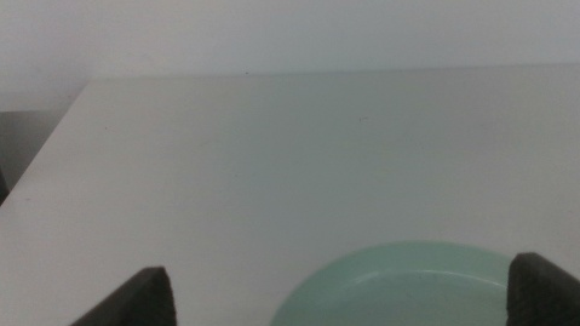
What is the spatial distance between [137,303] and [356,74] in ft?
1.76

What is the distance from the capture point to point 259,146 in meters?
0.48

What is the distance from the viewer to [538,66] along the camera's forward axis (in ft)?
2.00

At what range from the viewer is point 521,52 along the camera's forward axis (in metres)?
0.60

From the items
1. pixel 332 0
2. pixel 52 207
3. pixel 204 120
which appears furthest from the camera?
pixel 332 0

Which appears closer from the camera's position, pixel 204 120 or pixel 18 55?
pixel 204 120

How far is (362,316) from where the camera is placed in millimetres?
307

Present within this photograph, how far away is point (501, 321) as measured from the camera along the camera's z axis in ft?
0.98

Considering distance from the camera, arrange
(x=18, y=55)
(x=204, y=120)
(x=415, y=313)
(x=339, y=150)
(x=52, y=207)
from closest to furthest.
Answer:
1. (x=415, y=313)
2. (x=52, y=207)
3. (x=339, y=150)
4. (x=204, y=120)
5. (x=18, y=55)

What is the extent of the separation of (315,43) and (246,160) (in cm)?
19.8

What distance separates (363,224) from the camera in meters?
0.38

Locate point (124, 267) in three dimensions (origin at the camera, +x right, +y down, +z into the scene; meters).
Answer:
(-0.106, 0.067, 0.362)

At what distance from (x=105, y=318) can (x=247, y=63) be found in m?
0.54

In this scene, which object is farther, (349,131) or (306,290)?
(349,131)

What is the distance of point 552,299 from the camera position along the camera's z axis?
0.311ft

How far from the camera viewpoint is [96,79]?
63.1 centimetres

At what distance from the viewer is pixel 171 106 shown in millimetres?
566

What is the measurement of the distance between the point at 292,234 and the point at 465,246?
0.381ft

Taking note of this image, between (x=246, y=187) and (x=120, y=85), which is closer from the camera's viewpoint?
(x=246, y=187)

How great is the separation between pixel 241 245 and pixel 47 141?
24.5 cm

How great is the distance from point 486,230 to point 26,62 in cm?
51.6

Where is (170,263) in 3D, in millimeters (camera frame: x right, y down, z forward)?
(-77, 65, 362)

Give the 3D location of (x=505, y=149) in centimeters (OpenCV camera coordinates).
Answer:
(18.4, -1.1, 45.7)
